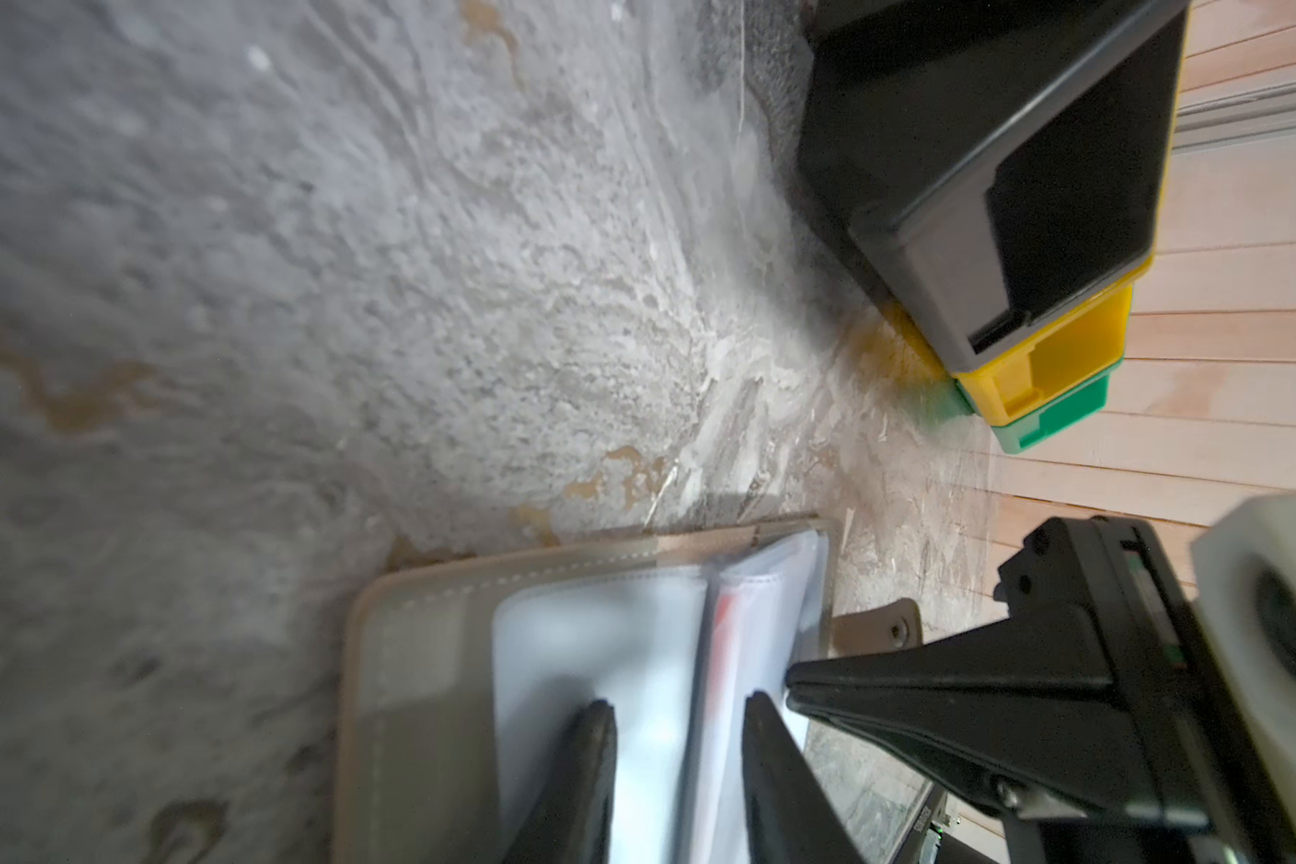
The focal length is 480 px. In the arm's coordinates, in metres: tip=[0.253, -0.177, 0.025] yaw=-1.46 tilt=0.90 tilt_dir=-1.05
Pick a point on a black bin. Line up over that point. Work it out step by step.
Black bin: at (986, 127)
Going straight down, the gripper lands at: (627, 699)
Offset right in the picture ≈ 0.053 m
Offset up in the picture ≈ 0.109 m
Picture right, in the arm's axes = (cos(yaw), sin(yaw)) = (cos(-1.46), sin(-1.46)) = (0.111, -0.994)
Picture up, in the arm's axes = (-sin(yaw), cos(yaw)) = (0.994, 0.111)
Move = offset right · picture right + offset up · picture up = 0.053 · (0.111, -0.994) + 0.109 · (0.994, 0.111) = (0.114, -0.041) m
Target = tip + move = (0.253, -0.177) + (0.114, -0.041) = (0.367, -0.218) m
Distance to move = √(0.114² + (-0.041)²) = 0.121 m
Lined up already (within 0.02 m)? 0.121 ≥ 0.02, so no
